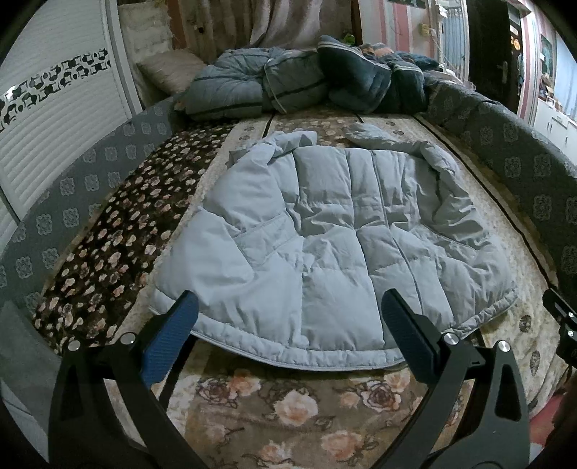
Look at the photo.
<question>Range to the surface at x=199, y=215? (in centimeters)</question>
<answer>Approximately 26.2 cm.</answer>
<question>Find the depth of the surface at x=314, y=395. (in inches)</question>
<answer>Approximately 7.3 in.</answer>
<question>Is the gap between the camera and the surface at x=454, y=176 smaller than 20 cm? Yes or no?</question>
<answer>No.</answer>
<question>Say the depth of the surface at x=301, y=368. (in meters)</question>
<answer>Approximately 0.197 m.</answer>
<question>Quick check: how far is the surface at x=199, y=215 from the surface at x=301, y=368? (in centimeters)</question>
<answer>Approximately 21.1 cm.</answer>
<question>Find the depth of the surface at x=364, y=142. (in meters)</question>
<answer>Approximately 0.623 m.</answer>
